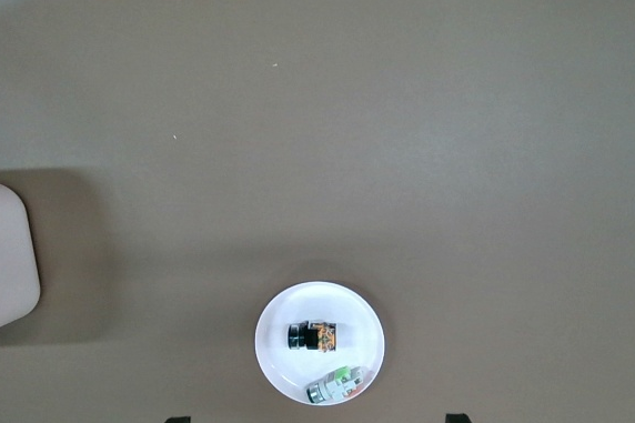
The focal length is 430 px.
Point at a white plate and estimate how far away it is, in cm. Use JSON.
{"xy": [293, 370], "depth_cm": 63.3}
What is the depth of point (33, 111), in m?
0.589
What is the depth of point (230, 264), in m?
0.613
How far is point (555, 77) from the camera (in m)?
0.545
